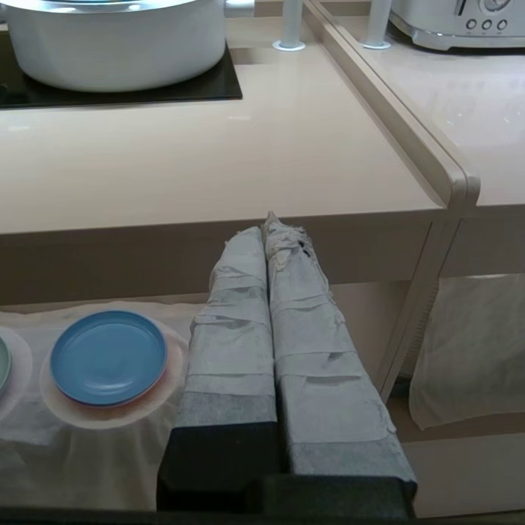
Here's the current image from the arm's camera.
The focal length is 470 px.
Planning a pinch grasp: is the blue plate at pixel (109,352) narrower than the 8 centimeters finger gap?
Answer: No.
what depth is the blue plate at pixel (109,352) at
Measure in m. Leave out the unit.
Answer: 0.811
